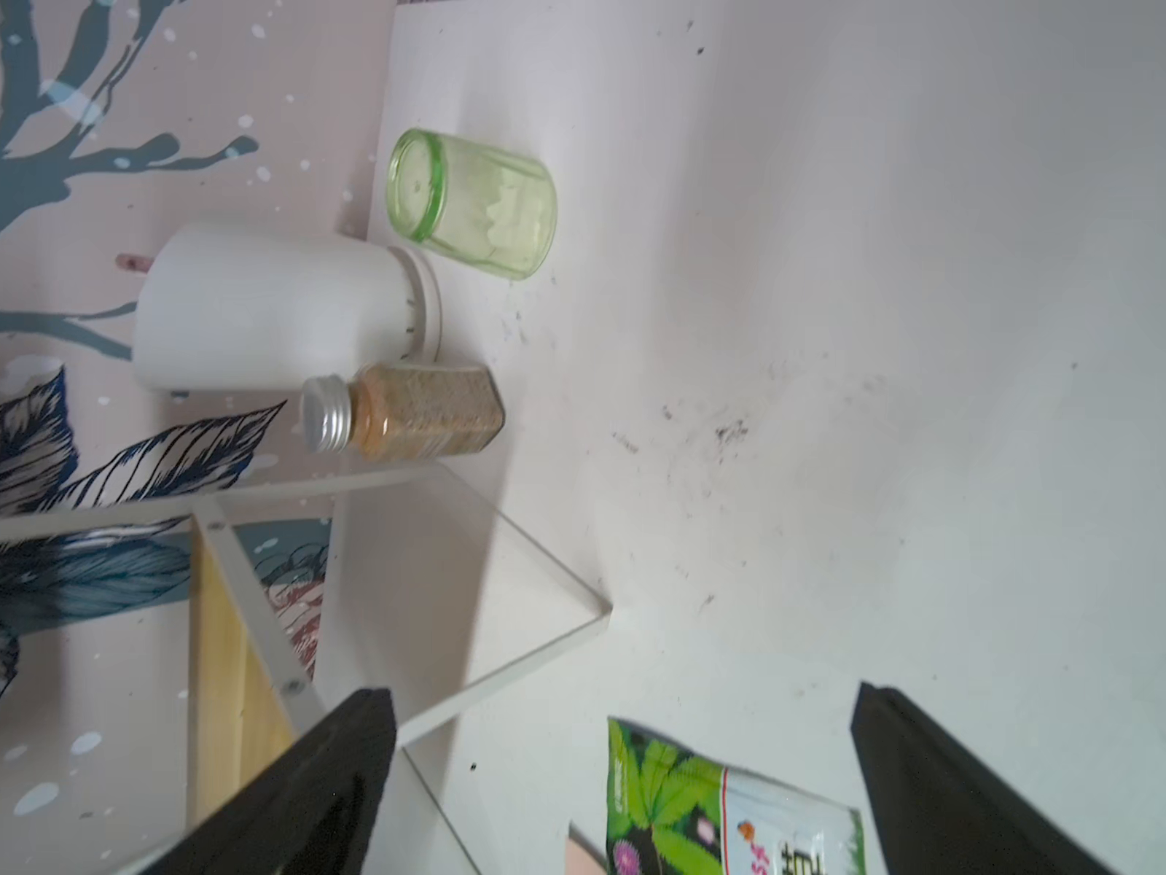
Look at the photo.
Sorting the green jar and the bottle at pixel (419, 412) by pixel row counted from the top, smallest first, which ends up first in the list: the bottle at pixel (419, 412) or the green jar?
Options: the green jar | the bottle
the green jar
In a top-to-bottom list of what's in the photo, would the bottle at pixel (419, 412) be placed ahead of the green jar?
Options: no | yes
no
